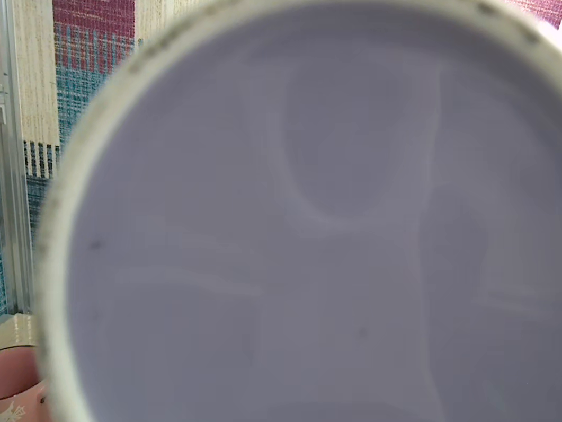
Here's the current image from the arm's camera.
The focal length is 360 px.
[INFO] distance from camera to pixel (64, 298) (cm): 4.6
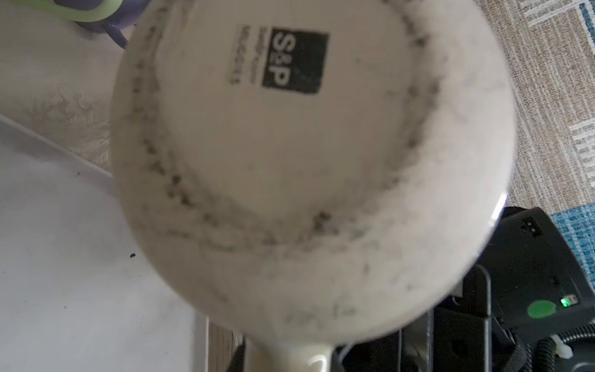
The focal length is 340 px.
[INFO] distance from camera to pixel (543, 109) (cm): 55.2
